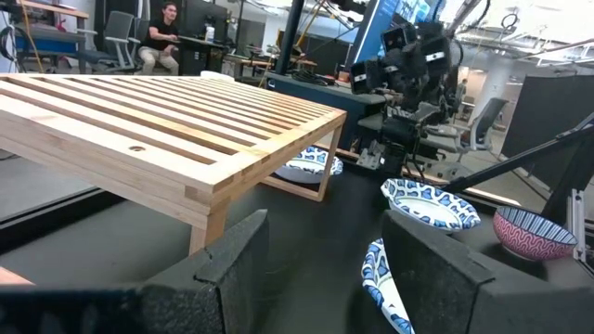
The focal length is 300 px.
camera to the spot at pixel (174, 57) distance pls
Answer in cm. Round it. Don't use digits. three hundred sixty-eight centimetres
Tell me how far into the scene the spot at pixel (162, 144) sits, measured from the camera. Answer in cm. Round it. Don't use digits. nineteen centimetres
i need the depth for the spot at pixel (288, 47)
Answer in cm. Round it. Don't use digits. one hundred twenty-two centimetres
Camera-to-spot at pixel (243, 48) range (cm)? Round it. Don't use digits. four hundred twenty-six centimetres
How far into the scene is the spot at pixel (10, 178), counting from the camera (cm)? Round it. Don't use digits. forty-one centimetres
From the camera, how far is the spot at pixel (133, 173) (cm)? Round it. Don't use digits. seventeen centimetres
Please determine how far apart the spot at pixel (162, 144) and the spot at pixel (375, 261) are. Answer in cm. Round it. Don't use digits. twenty-seven centimetres
Depth estimate for the spot at pixel (375, 261), please. Answer in cm. Round it. Don't use digits. thirty-six centimetres
